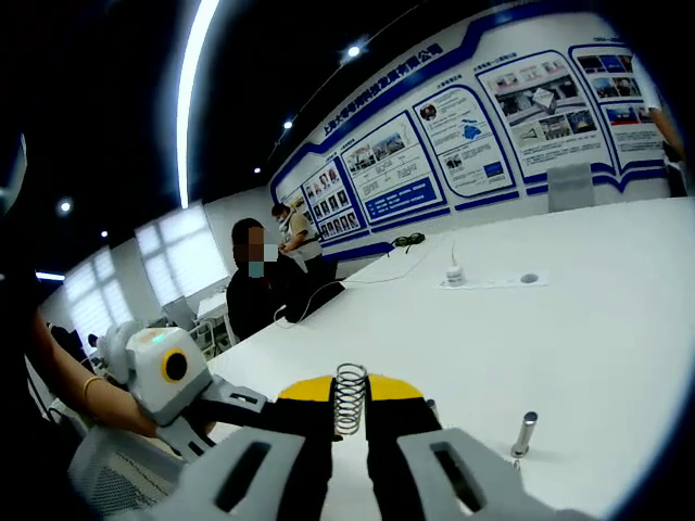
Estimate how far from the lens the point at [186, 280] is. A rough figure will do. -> about 12 feet
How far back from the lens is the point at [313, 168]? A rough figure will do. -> about 11 feet
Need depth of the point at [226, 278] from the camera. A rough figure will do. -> about 13 feet
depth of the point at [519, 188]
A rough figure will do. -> about 5 feet
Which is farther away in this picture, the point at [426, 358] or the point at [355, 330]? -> the point at [355, 330]
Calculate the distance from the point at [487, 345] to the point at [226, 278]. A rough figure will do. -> about 15 feet
